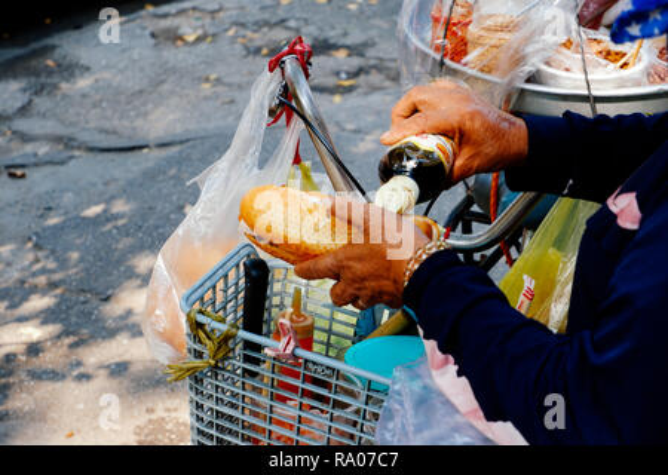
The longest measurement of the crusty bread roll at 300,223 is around 209 millimetres.
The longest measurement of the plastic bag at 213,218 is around 372 millimetres.
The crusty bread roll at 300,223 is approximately 76 millimetres in width.
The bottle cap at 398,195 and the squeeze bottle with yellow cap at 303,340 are 233 millimetres apart.
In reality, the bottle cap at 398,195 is 39 millimetres wide.
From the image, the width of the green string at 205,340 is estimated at 56 millimetres.
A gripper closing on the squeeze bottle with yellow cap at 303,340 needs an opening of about 48 millimetres.
